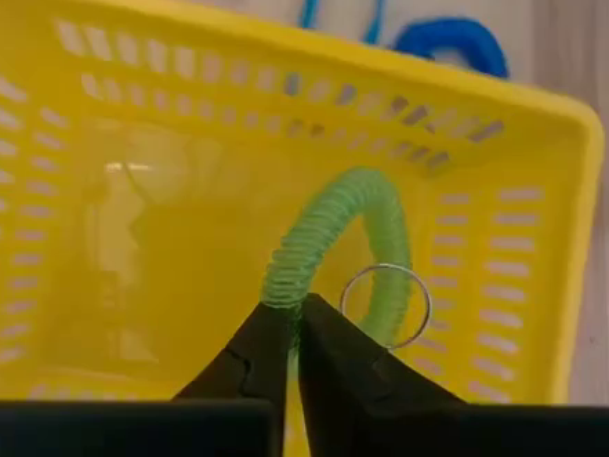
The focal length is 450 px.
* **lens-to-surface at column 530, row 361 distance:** 12 cm.
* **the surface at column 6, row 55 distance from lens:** 10 cm.
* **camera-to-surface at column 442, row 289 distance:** 15 cm.
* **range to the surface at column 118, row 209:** 14 cm.
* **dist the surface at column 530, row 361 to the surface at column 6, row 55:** 15 cm.
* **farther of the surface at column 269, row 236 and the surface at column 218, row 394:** The surface at column 269, row 236.
